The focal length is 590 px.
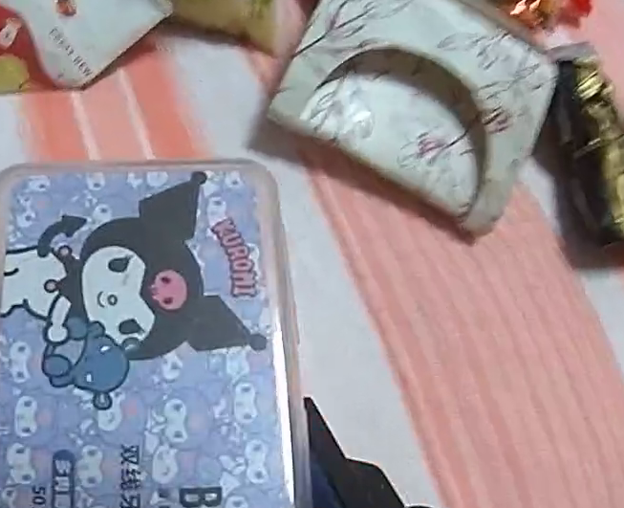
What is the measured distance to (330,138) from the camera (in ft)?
0.68

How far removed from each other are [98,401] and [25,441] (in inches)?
0.60

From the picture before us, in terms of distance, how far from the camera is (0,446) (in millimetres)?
88

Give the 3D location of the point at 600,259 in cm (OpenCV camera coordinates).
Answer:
(12.9, 0.2, 23.7)

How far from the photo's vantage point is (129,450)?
93mm

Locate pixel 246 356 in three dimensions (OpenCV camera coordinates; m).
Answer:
(-0.012, 0.019, 0.106)

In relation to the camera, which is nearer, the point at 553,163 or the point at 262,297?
the point at 262,297

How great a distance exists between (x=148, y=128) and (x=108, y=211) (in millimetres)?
103

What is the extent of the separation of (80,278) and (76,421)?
1.10 inches

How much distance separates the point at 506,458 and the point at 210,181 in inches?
5.36

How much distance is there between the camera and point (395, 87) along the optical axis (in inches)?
8.15

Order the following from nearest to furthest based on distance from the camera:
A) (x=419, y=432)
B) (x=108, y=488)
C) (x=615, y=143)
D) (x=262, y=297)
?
1. (x=108, y=488)
2. (x=262, y=297)
3. (x=419, y=432)
4. (x=615, y=143)

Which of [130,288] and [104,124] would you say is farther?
[104,124]

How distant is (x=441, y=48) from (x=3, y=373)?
0.18m

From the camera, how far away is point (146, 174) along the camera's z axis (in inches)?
4.69

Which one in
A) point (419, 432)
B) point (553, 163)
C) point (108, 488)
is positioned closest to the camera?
point (108, 488)

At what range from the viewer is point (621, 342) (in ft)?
0.72

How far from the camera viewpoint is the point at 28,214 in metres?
0.11

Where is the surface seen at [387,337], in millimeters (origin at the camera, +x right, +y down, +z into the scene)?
(26, 27, 192)

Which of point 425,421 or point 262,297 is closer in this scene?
point 262,297

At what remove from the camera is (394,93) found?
20.7 cm

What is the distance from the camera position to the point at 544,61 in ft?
0.67

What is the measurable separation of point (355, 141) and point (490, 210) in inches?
2.23
